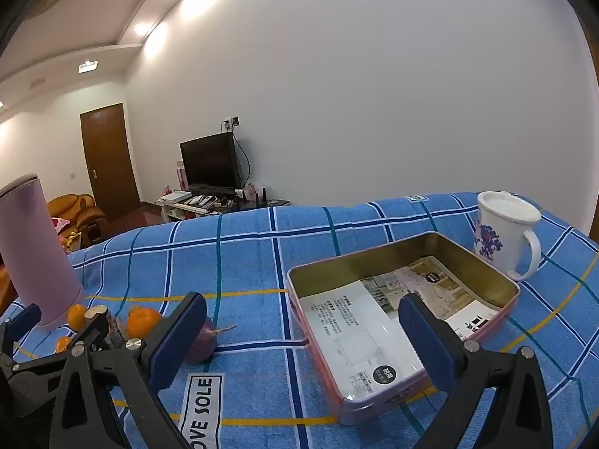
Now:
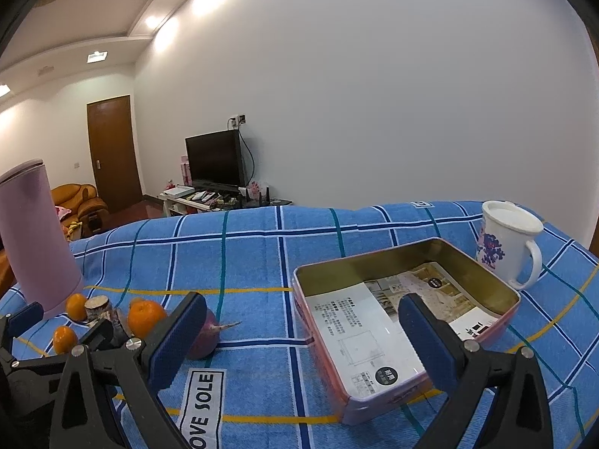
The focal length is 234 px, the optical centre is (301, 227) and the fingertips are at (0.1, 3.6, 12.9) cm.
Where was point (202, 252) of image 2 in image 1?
[198, 257]
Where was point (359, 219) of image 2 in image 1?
[354, 217]
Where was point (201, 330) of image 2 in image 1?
[199, 333]
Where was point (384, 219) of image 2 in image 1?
[378, 215]
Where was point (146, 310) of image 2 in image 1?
[144, 317]
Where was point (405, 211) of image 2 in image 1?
[400, 206]
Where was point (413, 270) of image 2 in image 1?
[410, 265]
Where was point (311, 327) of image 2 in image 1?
[305, 328]
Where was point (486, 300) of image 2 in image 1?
[485, 293]
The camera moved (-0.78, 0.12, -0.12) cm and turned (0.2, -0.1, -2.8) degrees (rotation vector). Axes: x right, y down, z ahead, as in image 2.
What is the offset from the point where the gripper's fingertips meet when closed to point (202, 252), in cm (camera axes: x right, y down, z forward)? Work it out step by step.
Match in image 1: (198, 257)
Lens distortion: small
Without the rotation = (198, 257) rotated by (-0.2, 0.1, 2.8) degrees = (197, 253)
Disparity in x = 197 - 202 = -5 px, too small to triangulate
Estimated depth ≈ 29.8 cm
Right of the camera ≈ -13.5 cm
Down from the camera ≈ 3.3 cm
Offset = (right, down, depth) - fingertips = (-13.5, 3.3, 29.8) - (0.1, 3.6, 12.9) = (-13.6, -0.3, 16.9) cm
Would the fingertips close on that exact spot? no
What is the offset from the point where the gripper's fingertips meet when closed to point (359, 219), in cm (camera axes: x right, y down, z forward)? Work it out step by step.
Match in image 1: (354, 217)
Lens distortion: small
Without the rotation = (354, 217) rotated by (-0.2, 0.1, 2.8) degrees = (355, 220)
Disparity in x = 355 - 359 = -4 px, too small to triangulate
Estimated depth ≈ 32.3 cm
Right of the camera ≈ 8.2 cm
Down from the camera ≈ -1.1 cm
Offset = (right, down, depth) - fingertips = (8.2, -1.1, 32.3) - (0.1, 3.6, 12.9) = (8.1, -4.7, 19.4) cm
Would the fingertips close on that exact spot? no
